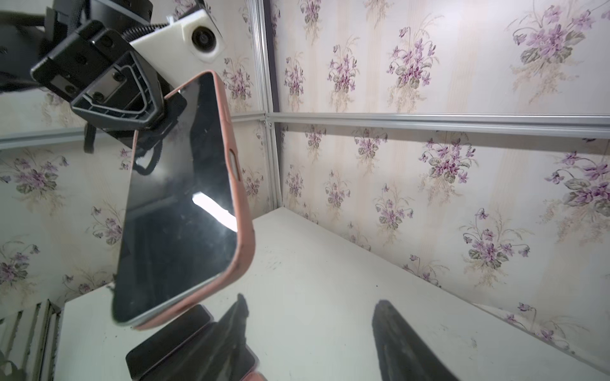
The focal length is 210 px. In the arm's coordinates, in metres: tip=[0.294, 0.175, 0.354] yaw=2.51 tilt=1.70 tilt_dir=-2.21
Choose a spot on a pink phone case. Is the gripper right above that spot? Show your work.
Pink phone case: at (246, 250)
Spot straight below the gripper: below the picture
Offset right in the picture ≈ -0.024 m
Offset up in the picture ≈ 0.004 m
Picture right, in the arm's axes = (cos(yaw), sin(yaw)) = (cos(2.51), sin(2.51)) = (-0.807, 0.590)
Picture up, in the arm's axes = (-sin(yaw), cos(yaw)) = (-0.590, -0.807)
Move = offset right × picture right + offset up × picture up = -0.024 × (-0.807, 0.590) + 0.004 × (-0.590, -0.807) = (0.017, -0.017) m
Goal = tip + move = (0.294, 0.175) + (0.017, -0.017) = (0.311, 0.158) m
Distance to move = √(0.017² + (-0.017)²) = 0.024 m
Lined up (within 0.02 m)? 0.024 ≥ 0.02, so no
